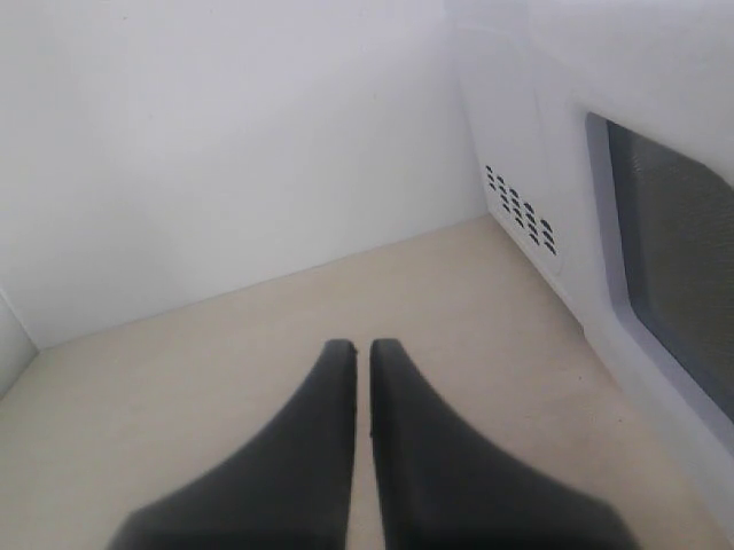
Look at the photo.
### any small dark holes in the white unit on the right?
Yes, a cluster of them

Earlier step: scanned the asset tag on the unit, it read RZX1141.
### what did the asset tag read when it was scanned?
The asset tag read RZX1141.

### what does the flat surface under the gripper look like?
Plain light beige, bare

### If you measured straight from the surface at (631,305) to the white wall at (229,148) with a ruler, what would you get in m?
0.443

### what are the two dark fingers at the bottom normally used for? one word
Gripping

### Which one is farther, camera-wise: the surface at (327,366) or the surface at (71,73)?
surface at (71,73)

